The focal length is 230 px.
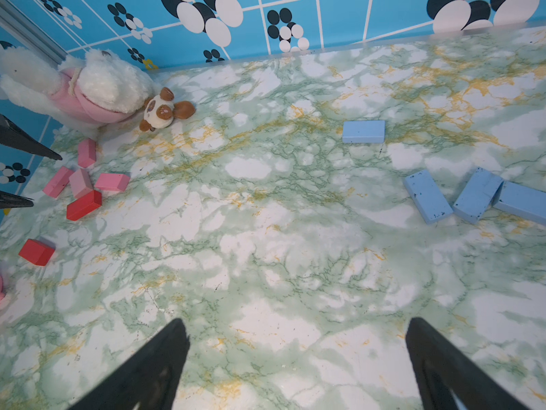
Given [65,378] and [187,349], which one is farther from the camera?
[65,378]

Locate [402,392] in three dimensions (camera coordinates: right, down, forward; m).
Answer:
(0.130, 0.175, 0.222)

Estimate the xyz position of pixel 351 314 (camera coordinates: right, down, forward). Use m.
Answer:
(0.092, 0.117, 0.260)

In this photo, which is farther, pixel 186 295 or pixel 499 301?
pixel 186 295

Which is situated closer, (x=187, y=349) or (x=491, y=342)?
(x=187, y=349)

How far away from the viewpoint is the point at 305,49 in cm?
48.4

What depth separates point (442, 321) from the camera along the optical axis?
0.232 meters

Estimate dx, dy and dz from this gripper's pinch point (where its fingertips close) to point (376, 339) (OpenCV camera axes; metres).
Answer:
(0.105, 0.088, 0.149)

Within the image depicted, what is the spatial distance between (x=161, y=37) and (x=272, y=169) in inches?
17.32

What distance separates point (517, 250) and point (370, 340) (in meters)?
0.187

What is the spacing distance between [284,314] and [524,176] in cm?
33.3

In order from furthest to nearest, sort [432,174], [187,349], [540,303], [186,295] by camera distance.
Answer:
1. [186,295]
2. [432,174]
3. [540,303]
4. [187,349]

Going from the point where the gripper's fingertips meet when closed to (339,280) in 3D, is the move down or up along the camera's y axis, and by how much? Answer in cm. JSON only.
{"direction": "down", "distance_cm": 3.7}

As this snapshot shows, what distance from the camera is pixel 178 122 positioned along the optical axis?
485 mm

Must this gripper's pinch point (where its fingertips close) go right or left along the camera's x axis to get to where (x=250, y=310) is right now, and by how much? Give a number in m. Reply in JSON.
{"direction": "left", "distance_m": 0.036}

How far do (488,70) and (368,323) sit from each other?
1.285ft

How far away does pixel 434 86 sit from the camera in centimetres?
33.6

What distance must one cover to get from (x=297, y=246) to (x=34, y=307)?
44.1 centimetres

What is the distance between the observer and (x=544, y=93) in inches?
11.15

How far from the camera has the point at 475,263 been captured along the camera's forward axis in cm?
24.0

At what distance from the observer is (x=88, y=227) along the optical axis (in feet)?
1.455

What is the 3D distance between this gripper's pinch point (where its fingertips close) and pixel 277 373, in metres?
0.211

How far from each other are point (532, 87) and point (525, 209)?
19.2 cm

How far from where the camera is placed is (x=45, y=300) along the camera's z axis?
16.01 inches

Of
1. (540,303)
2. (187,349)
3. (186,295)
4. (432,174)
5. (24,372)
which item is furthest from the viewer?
(24,372)

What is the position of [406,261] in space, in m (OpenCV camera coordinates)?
(0.160, 0.062, 0.262)

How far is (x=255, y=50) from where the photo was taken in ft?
1.691
